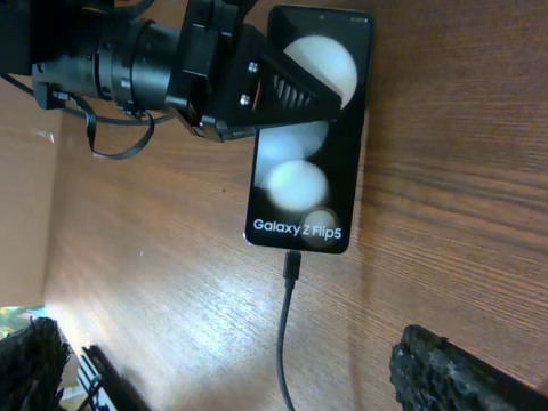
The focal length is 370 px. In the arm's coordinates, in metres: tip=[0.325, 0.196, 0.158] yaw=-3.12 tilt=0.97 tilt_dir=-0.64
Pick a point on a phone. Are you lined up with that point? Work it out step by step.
Phone: pixel (306, 153)
Spot straight below the gripper: (464, 290)
Offset right in the picture ≈ -0.080 m
Offset up in the picture ≈ 0.086 m
Picture right, in the arm's axes = (cos(yaw), sin(yaw)) = (cos(-3.12), sin(-3.12)) = (-1.000, -0.022)
Picture up, in the arm's axes = (-sin(yaw), cos(yaw)) = (0.022, -1.000)
Move = offset right · picture right + offset up · picture up = -0.080 · (-1.000, -0.022) + 0.086 · (0.022, -1.000) = (0.082, -0.084) m
Target = tip + move = (0.325, 0.196) + (0.082, -0.084) = (0.407, 0.112) m
Length of the move = √(0.082² + (-0.084)²) = 0.117 m
Lined up (within 0.02 m)? 0.117 ≥ 0.02, so no
